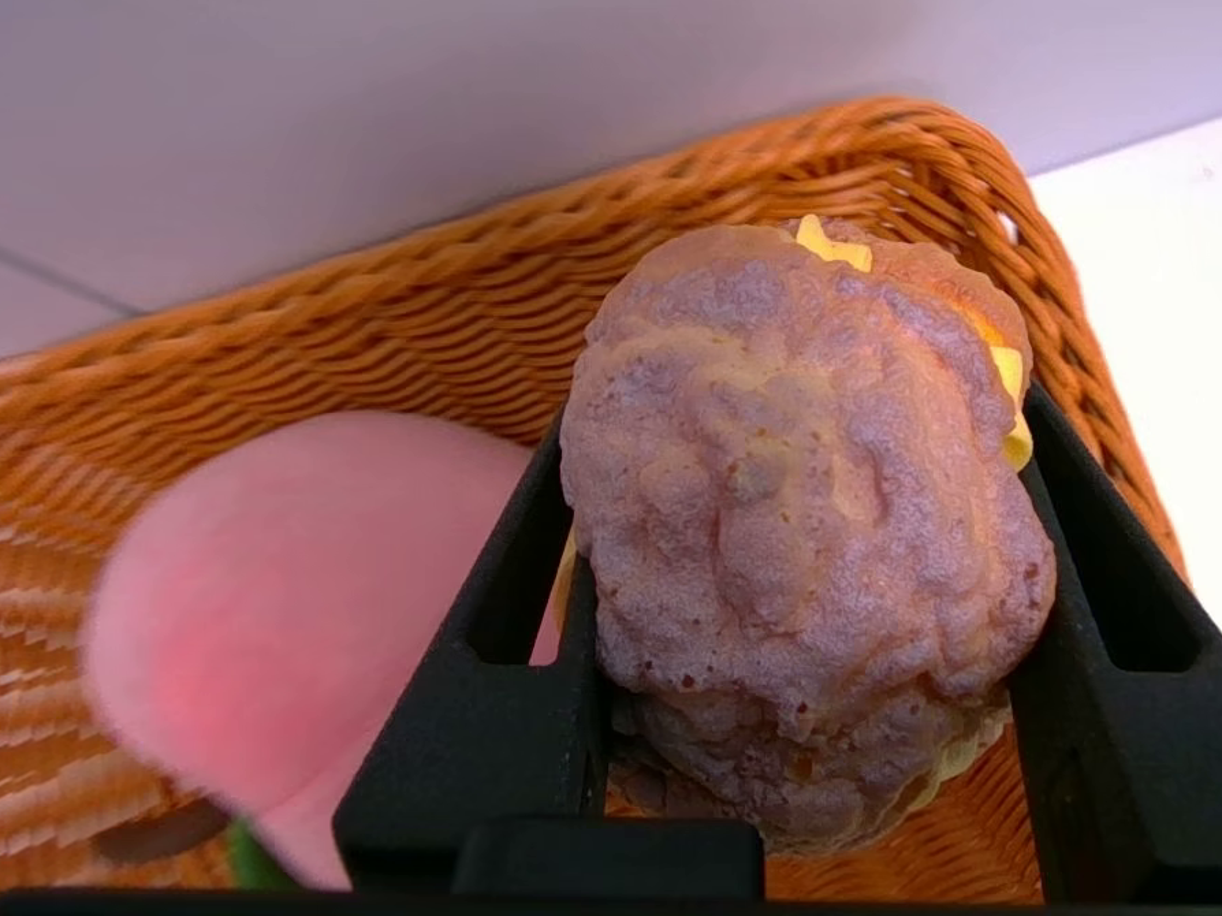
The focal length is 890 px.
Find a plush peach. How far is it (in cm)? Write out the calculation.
Pixel: (290, 562)
Edges: (199, 786), (360, 411)
Size in pixels = sqrt((360 - 199)**2 + (786 - 411)**2) = 408 px
Physical size ~ 8.7 cm
Distance = focal length * physical size / size in pixels = 890 * 8.7 / 408 = 19.0 cm
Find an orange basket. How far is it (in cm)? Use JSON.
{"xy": [429, 326], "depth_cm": 22.3}
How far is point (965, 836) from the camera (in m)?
0.210
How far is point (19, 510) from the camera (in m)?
0.235
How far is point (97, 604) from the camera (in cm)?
19.0
